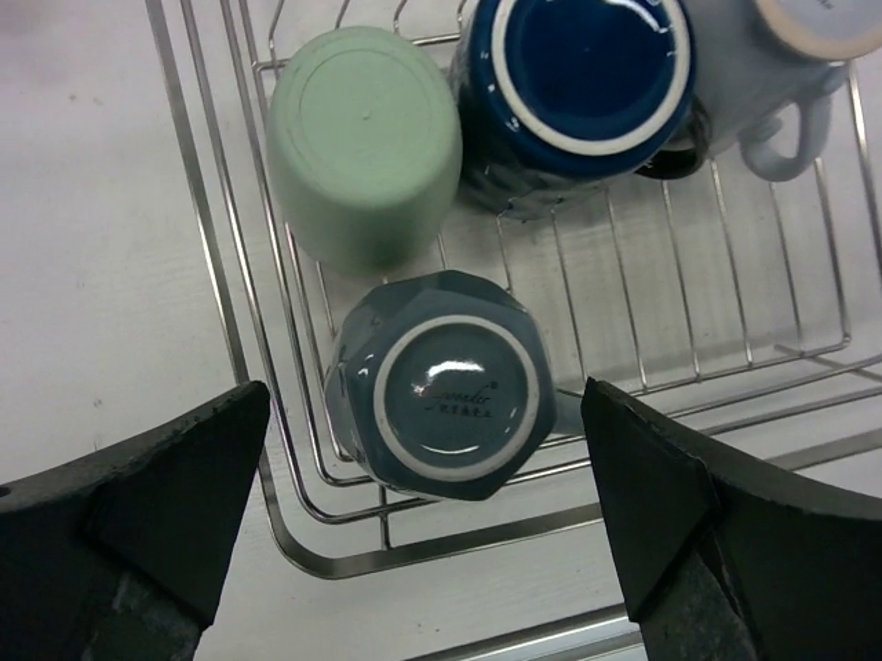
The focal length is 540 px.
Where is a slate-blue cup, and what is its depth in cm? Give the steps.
Location: (441, 393)
Edge pixels: (412, 278), (465, 500)
Span in the image = √((465 - 412)² + (500 - 278)²) = 228 px
True span ≈ 6.6 cm
Distance from the camera = focal length × true span / span in the image = 540 × 6.6 / 228 = 15.6 cm
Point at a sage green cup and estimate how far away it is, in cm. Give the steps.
Location: (365, 145)
Edge pixels: (269, 170), (461, 131)
Span in the image = √((461 - 269)² + (170 - 131)²) = 196 px
True span ≈ 5.7 cm
Distance from the camera = focal length × true span / span in the image = 540 × 5.7 / 196 = 15.7 cm
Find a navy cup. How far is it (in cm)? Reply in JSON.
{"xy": [579, 76], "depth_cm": 17.8}
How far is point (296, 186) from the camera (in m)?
0.151
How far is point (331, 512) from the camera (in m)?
0.281
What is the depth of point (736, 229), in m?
0.303
